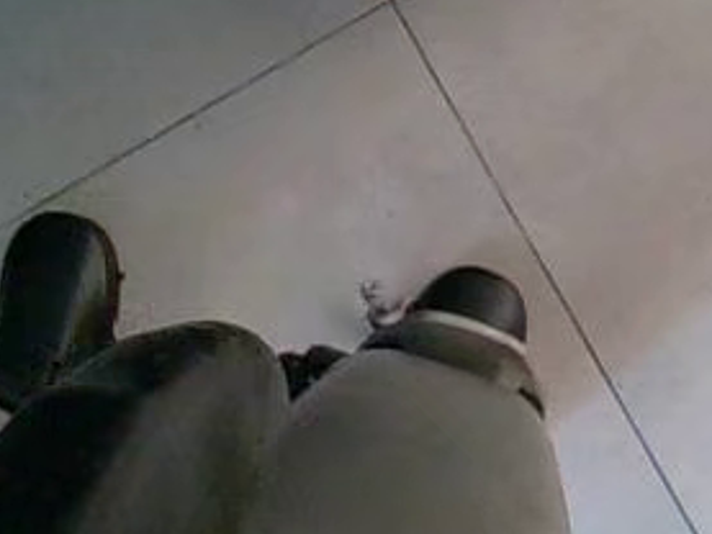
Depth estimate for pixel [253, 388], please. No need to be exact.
10 centimeters
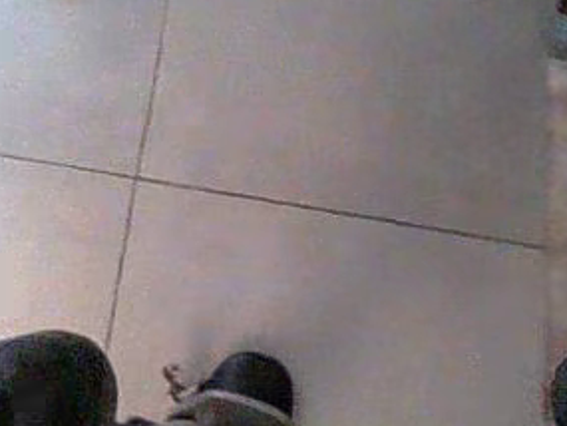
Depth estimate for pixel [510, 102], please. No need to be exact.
62 centimeters
